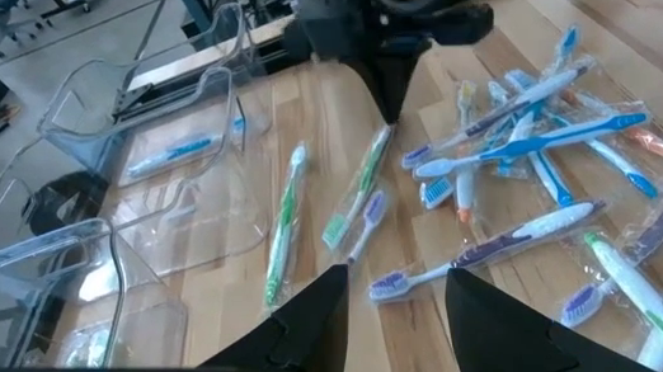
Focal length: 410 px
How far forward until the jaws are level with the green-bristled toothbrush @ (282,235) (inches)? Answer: 9.9
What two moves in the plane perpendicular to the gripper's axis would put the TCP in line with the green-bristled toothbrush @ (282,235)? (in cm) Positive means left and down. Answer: [8.5, 8.5]
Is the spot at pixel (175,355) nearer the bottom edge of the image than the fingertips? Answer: yes
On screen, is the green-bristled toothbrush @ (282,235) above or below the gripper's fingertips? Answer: above
